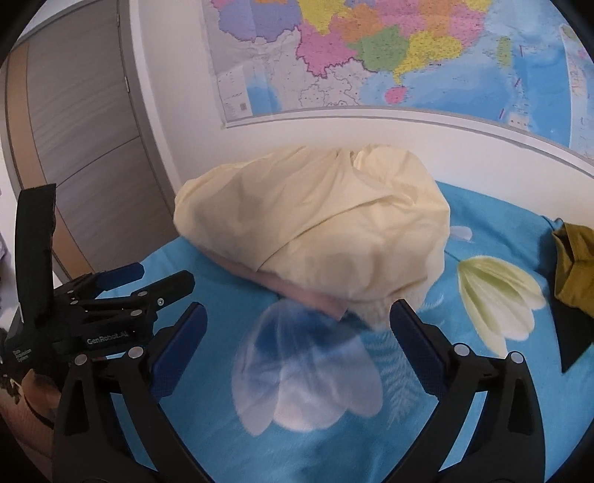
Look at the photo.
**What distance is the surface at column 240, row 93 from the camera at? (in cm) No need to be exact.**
45 centimetres or so.

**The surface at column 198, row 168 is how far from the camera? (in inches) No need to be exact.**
It's about 34 inches away.

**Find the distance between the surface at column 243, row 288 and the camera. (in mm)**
Approximately 270 millimetres.

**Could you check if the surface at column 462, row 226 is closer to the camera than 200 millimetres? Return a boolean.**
false

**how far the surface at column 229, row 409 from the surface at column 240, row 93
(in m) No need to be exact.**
They're about 0.58 metres apart.

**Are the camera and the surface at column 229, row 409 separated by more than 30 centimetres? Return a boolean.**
false

